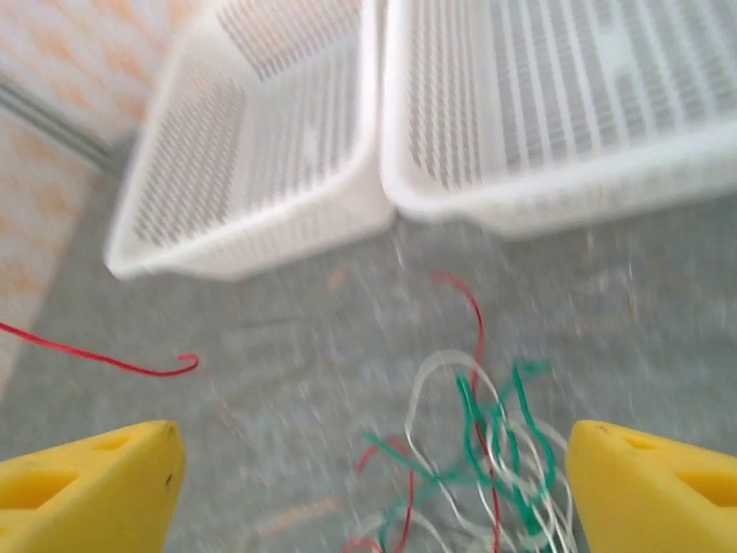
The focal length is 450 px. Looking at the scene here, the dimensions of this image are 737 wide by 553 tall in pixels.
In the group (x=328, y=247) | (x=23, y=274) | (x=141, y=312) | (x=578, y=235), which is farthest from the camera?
(x=23, y=274)

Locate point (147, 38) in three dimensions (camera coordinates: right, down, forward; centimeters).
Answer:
(-29.8, -30.9, 58.9)

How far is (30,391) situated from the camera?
568 millimetres

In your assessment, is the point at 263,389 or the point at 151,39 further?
the point at 151,39

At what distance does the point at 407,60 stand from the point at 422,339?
0.601ft

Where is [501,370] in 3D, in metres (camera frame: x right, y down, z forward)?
(0.079, 0.060, 0.276)

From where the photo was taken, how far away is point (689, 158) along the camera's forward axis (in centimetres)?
16.9

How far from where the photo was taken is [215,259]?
14.77 inches

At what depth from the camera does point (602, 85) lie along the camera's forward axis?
1.034 feet

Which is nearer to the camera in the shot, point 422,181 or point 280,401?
point 422,181

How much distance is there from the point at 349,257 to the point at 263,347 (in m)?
0.108

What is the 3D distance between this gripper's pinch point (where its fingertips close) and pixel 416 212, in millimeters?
149

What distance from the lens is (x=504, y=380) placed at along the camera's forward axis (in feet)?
0.894

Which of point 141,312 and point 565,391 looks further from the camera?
point 141,312

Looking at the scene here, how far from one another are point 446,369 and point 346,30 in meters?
0.393

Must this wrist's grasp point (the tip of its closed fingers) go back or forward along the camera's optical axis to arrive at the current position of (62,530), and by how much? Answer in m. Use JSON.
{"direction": "back", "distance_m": 0.033}

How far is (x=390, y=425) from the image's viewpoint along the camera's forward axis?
298 millimetres

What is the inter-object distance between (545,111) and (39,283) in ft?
2.516

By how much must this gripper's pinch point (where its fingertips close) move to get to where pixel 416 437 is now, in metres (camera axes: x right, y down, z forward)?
(0.027, 0.070, 0.193)

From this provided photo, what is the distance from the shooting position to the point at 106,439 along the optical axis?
8.1cm

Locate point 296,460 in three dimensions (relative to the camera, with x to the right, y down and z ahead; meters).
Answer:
(-0.055, 0.136, 0.324)

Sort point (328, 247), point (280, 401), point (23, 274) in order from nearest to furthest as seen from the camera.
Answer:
point (280, 401) < point (328, 247) < point (23, 274)

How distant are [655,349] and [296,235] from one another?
24.9 cm

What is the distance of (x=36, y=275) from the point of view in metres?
0.702

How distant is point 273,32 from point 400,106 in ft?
1.055

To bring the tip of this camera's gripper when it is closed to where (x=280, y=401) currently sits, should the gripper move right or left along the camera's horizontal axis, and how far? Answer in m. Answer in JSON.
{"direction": "left", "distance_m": 0.074}

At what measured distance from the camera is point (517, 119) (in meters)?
0.341
